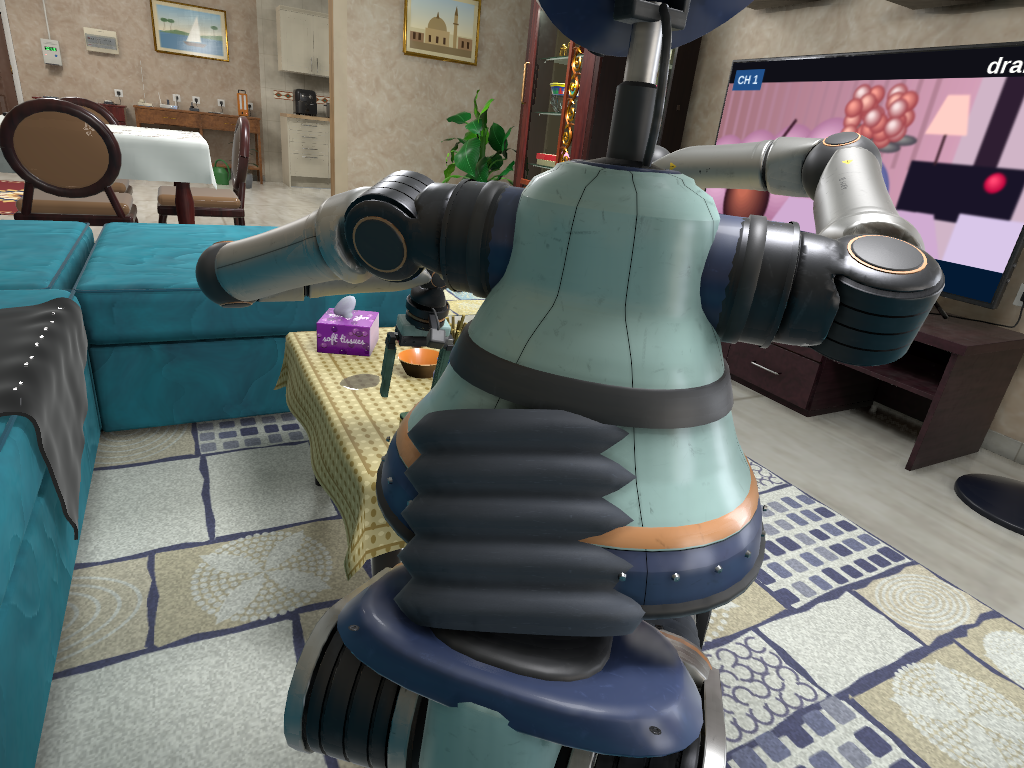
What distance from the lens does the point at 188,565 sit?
1.319 m

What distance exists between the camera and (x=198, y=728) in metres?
0.979

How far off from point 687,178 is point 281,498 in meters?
1.392

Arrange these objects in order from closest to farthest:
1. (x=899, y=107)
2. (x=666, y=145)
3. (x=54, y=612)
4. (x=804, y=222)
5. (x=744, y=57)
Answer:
(x=54, y=612)
(x=899, y=107)
(x=804, y=222)
(x=744, y=57)
(x=666, y=145)

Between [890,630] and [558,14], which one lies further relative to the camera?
[890,630]

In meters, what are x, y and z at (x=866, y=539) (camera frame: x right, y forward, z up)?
(1.002, 1.689, -0.440)

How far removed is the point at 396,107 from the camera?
4.724m

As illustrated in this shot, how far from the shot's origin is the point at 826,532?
1.701 m

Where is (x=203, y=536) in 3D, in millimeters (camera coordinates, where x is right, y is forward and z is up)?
(-730, 1412, -361)

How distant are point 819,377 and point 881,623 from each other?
125.3 cm

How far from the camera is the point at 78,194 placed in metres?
2.624

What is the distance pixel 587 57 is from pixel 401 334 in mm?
2921

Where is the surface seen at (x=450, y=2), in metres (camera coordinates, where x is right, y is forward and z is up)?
(-0.474, 4.601, 2.939)

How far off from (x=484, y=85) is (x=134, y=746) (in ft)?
16.651

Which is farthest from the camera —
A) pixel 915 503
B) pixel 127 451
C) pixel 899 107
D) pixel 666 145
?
pixel 666 145

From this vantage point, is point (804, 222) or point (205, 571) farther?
point (804, 222)

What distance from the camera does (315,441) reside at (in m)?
1.250

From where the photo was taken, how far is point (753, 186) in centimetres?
82.6

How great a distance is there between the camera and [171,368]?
1.774m

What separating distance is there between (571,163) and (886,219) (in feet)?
0.960

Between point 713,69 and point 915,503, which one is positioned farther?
point 713,69

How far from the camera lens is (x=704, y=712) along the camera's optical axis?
1.691ft

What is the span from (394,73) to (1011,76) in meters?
3.958
